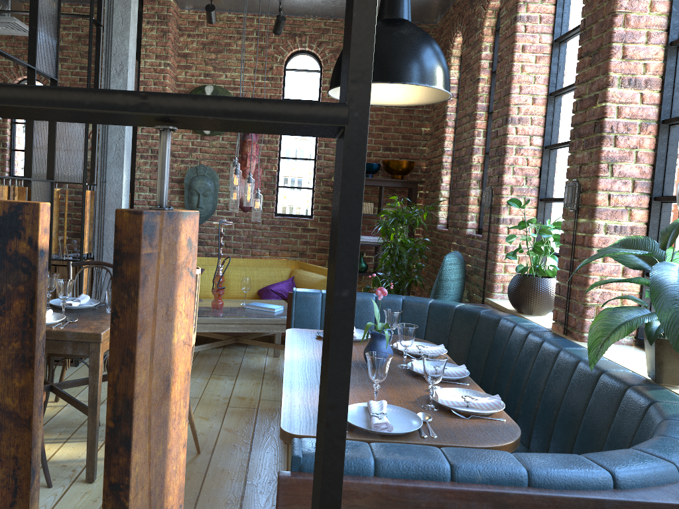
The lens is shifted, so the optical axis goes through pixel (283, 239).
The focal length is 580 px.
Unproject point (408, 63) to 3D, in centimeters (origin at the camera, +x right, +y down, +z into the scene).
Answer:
(48, -68, 226)

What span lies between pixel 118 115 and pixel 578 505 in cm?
137

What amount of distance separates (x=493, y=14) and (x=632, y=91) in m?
2.10

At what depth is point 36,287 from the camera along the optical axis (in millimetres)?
291

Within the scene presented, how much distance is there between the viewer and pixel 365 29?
26 cm

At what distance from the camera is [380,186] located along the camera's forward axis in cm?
596

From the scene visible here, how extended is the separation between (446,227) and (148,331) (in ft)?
18.0

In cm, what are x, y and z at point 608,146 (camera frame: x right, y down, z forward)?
(146, -42, 263)

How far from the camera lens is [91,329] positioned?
2.76m

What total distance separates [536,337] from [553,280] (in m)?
0.67

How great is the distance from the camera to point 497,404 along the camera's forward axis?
214 centimetres

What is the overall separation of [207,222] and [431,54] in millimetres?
4202

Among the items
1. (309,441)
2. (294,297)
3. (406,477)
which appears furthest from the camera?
(294,297)

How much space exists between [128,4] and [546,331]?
384 cm

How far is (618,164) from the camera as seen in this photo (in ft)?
8.67

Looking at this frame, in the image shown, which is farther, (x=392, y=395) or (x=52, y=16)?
(x=52, y=16)

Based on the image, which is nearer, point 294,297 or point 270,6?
point 294,297

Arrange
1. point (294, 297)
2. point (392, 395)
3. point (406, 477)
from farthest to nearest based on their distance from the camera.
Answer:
point (294, 297)
point (392, 395)
point (406, 477)

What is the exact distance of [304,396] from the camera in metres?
2.18

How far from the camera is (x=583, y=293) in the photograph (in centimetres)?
269

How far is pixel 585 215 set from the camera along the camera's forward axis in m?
2.72

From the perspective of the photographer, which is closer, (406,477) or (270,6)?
(406,477)

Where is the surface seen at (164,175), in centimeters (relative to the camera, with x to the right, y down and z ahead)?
(-6, -3, 29)
